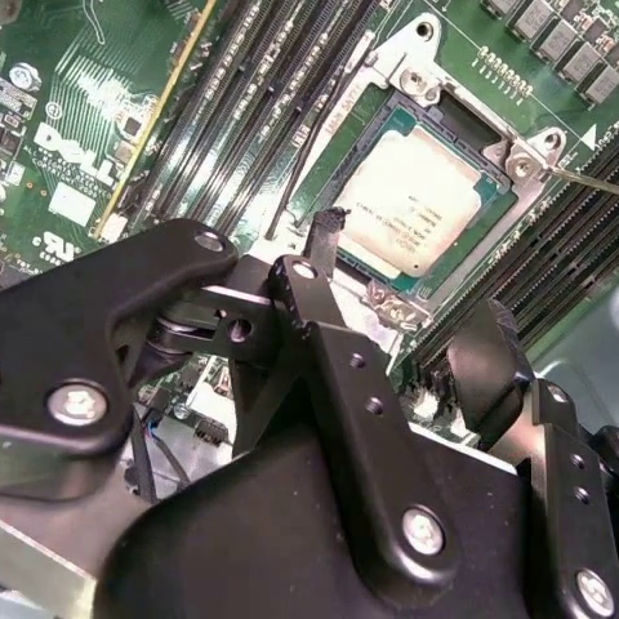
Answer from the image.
- I want a half-size crop that excludes the cpu. Which half do I discard, left or right?
= right
- Moving the cpu the greatest distance sideways to touch a side border, which border, left or right, would it touch?
= left
